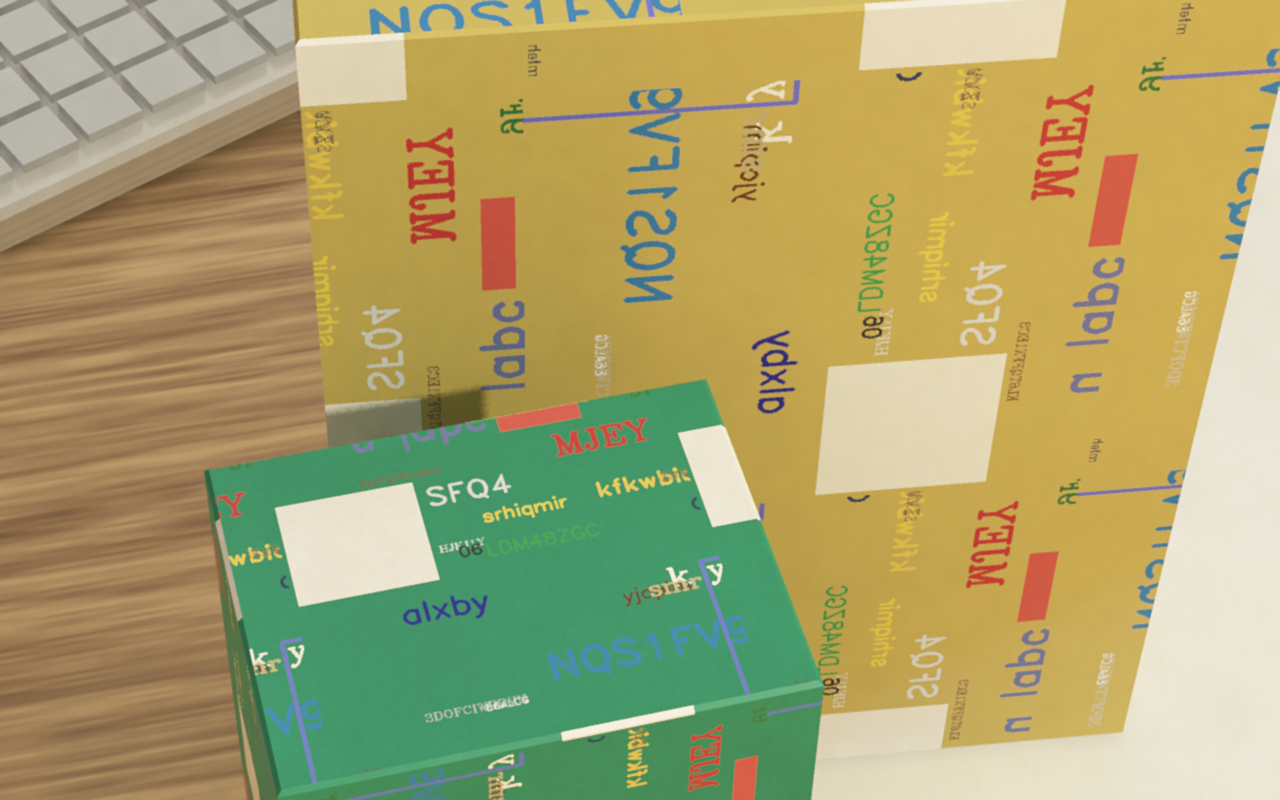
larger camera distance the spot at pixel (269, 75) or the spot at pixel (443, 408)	the spot at pixel (269, 75)
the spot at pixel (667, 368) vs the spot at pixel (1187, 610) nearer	the spot at pixel (667, 368)
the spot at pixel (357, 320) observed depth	21.1 inches
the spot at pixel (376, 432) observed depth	22.0 inches
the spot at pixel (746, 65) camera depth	19.7 inches
